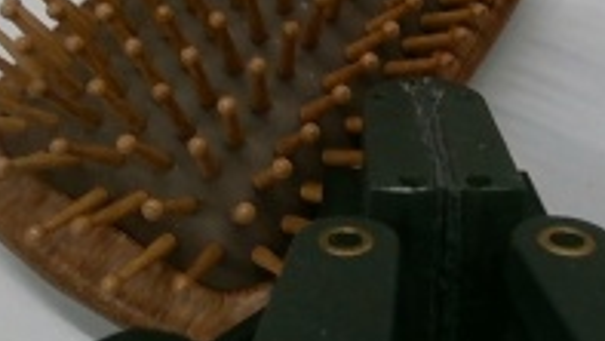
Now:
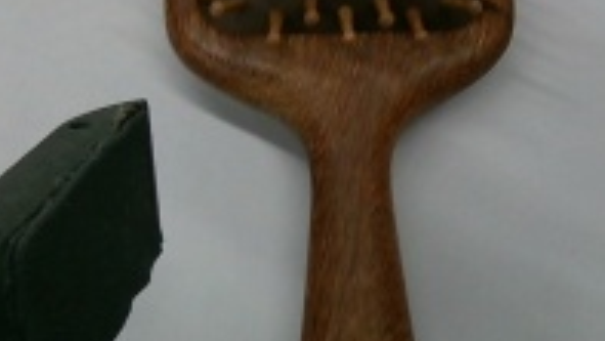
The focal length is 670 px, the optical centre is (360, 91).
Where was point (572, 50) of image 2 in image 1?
[583, 2]
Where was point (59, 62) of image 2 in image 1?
hidden
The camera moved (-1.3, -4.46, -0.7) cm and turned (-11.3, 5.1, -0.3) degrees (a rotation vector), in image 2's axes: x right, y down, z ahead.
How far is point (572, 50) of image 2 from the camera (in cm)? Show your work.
Same point in image 1: (583, 2)
Lens distortion: small
With the camera's turn undone = (583, 2) rotated by (11.3, -5.1, 0.3) degrees = (528, -133)
Shift in y = -133 - 50 = -183 px
Pixels from centre = -133 - 91 = -224 px
Depth = (focal length * move down - pixels from centre * move ahead) / shift = (670 * (-4.46) - (-224) * (-0.7)) / (-183) = (-2988.2 - 156.8) / (-183) = -3145 / (-183) = 17.2 cm
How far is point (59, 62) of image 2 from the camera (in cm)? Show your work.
Same point in image 1: hidden, so can't triangulate
Depth ≈ 16.0 cm
